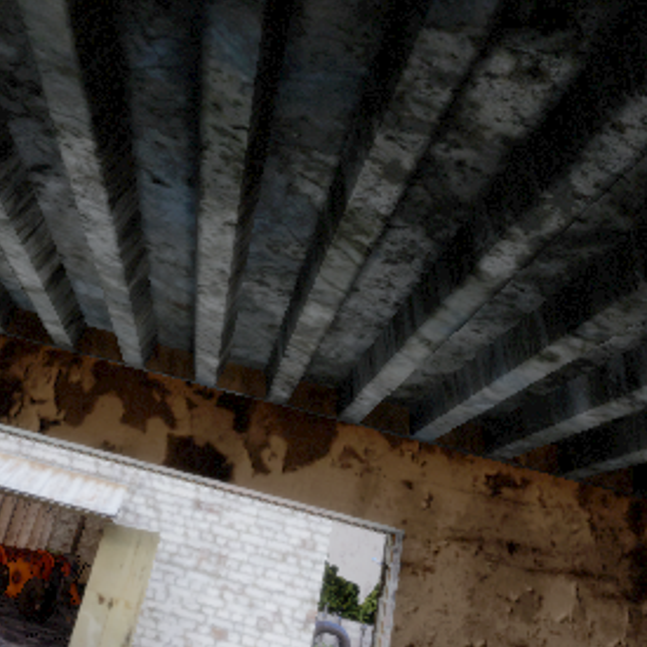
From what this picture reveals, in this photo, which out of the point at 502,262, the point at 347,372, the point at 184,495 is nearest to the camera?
the point at 502,262

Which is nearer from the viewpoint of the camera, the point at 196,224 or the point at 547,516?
the point at 196,224

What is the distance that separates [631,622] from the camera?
5.59 m

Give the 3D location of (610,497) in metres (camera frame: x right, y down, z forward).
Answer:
(1.97, 1.14, 5.82)

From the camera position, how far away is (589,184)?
2.21 meters

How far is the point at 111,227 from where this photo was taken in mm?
3150

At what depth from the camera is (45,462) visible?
2305 centimetres

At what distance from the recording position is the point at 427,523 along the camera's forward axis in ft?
18.2

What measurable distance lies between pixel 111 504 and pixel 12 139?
20.4 metres

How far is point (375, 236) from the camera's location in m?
2.77

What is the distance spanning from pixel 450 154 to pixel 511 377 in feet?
5.77

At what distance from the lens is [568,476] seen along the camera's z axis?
5.72 metres

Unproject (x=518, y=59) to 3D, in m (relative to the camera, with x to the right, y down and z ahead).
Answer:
(0.52, -0.71, 1.99)

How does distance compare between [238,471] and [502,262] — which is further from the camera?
[238,471]

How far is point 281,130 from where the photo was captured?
8.23 ft

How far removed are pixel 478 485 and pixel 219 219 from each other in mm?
3488

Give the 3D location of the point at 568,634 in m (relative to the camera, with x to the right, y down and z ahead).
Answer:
(1.54, 1.93, 5.50)

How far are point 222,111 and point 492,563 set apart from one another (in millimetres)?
4254

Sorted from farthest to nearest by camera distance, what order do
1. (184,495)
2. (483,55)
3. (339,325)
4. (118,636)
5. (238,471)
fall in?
(184,495), (118,636), (238,471), (339,325), (483,55)

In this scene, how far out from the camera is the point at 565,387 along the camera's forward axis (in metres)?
4.40

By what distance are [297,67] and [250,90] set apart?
0.68 ft

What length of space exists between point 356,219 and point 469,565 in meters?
3.53

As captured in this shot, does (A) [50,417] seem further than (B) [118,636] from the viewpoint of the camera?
No
